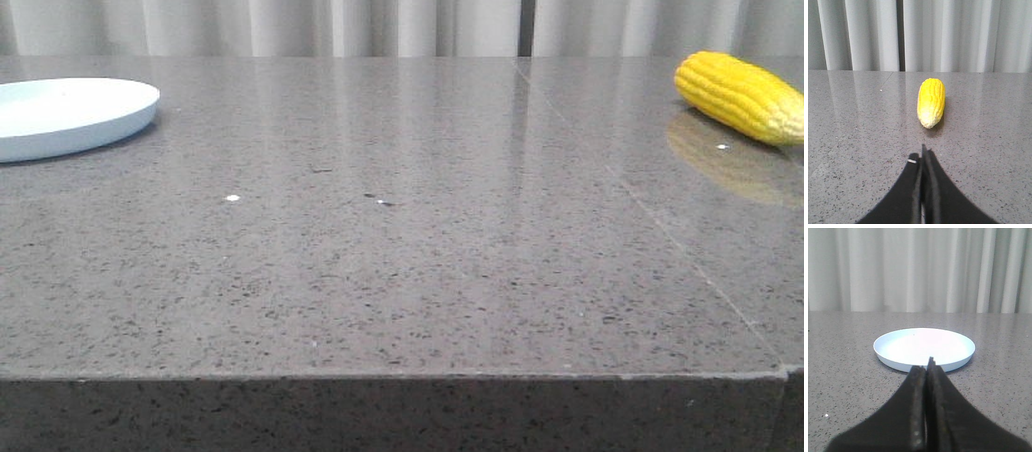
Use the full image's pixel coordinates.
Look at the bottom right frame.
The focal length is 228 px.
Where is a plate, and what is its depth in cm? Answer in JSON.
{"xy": [924, 348], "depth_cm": 45.2}
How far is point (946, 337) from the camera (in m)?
0.490
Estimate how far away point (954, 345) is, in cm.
46.2
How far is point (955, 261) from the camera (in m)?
0.714
